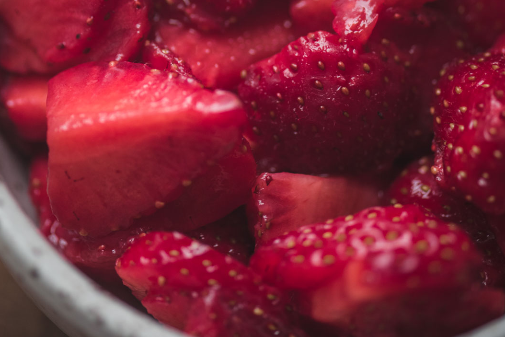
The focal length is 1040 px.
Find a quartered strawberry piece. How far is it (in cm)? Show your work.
Pixel: (384, 277)
Edges: (253, 256), (504, 296)
Size in the image = √((504 − 253)² + (296 − 256)²) = 254 px
Real size ≈ 3.3 cm
Distance from the camera = focal length × real size ÷ size in the image = 1040 × 3.3 ÷ 254 = 13.5 cm
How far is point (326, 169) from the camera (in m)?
0.157
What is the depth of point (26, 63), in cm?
16.5
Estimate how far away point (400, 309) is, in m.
0.133
